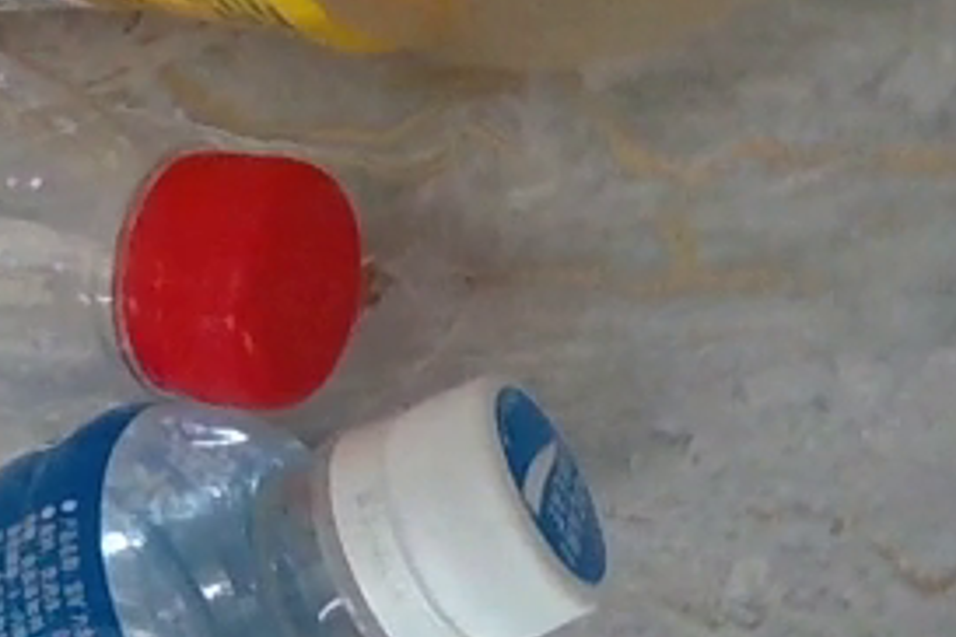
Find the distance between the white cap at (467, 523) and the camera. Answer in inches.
About 5.7 inches.
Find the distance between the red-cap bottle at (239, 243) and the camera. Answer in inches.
About 6.3 inches.
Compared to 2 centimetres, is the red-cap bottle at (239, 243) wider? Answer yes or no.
Yes.
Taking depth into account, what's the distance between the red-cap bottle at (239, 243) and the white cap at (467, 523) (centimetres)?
About 4.2 centimetres.
